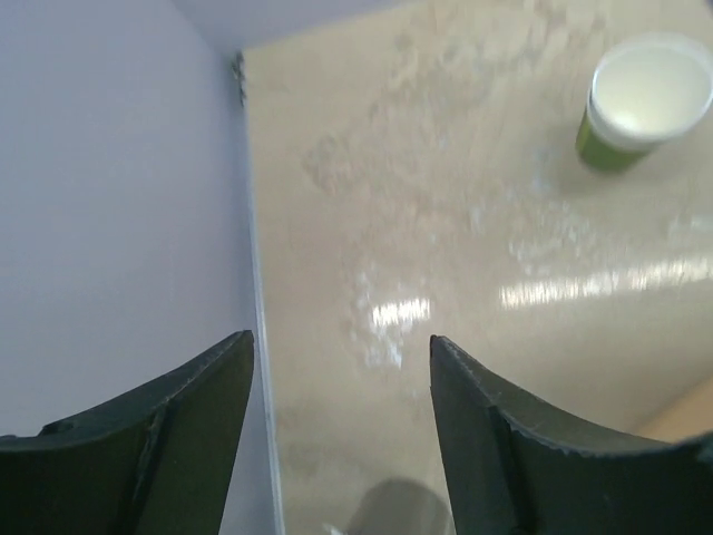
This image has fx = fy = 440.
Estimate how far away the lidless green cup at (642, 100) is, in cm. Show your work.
True size: about 9.1 cm
Endpoints: (611, 49), (667, 140)
Size in the image = sqrt((667 - 611)^2 + (140 - 49)^2) = 107 px
Depth = focal length * true size / size in the image = 440 * 9.1 / 107 = 37.4 cm
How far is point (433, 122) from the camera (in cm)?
52.4
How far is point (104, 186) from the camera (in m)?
0.36
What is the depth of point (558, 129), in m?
0.49
